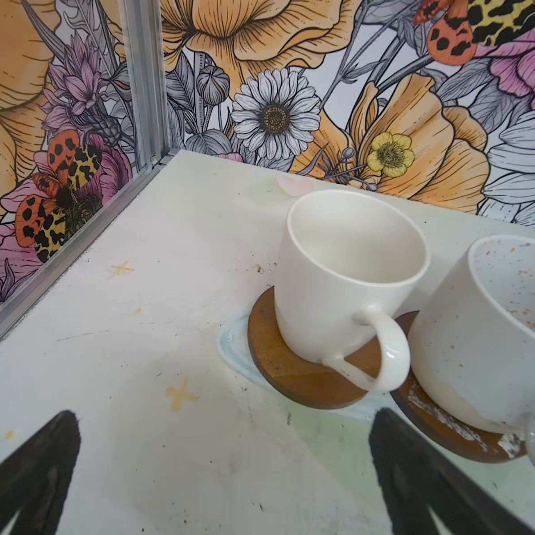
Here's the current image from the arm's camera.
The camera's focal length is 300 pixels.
How far ahead of the fingertips, in the direction they point, is the cream cup at column 342, row 277?
About 6.7 cm.

In the wrist cam, what up/down offset separates the end effector's pointing axis from the cream cup at column 342, row 277?
Roughly 1.3 cm up.

gripper to the cream cup at column 342, row 277: go left or go right?
From what I can see, right.

